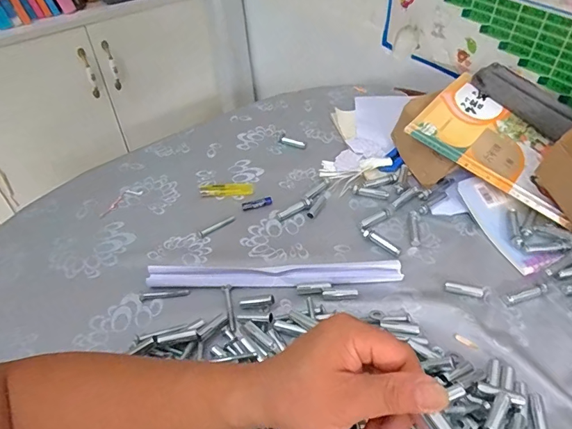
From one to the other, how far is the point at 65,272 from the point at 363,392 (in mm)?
403

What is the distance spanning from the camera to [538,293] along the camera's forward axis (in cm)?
47.0

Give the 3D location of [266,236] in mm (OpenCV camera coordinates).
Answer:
(-26, 29, 549)

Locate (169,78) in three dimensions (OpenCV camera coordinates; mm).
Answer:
(-353, -410, 1243)

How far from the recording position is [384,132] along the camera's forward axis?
0.686 m

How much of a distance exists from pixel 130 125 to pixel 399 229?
0.980 meters

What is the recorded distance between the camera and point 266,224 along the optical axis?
1.841 ft

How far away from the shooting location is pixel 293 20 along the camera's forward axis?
4.107 ft

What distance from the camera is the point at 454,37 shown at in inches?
28.40

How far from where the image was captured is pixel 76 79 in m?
1.077

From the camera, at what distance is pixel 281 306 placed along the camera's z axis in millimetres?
471

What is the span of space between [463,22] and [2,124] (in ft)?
3.756

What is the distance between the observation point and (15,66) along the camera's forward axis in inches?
38.93

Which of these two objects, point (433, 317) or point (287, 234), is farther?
point (287, 234)

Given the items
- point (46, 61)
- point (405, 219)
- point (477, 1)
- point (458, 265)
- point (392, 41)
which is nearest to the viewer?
point (458, 265)

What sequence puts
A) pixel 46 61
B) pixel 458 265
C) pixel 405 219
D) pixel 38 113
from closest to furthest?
1. pixel 458 265
2. pixel 405 219
3. pixel 46 61
4. pixel 38 113

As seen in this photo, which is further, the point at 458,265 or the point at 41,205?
the point at 41,205

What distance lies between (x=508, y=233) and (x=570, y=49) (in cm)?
30.0

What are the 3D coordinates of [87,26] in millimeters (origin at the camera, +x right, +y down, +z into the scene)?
(-496, -470, 1023)

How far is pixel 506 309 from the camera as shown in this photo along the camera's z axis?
45.9 cm

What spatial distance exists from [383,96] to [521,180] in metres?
0.318

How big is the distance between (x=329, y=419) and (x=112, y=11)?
3.673 ft
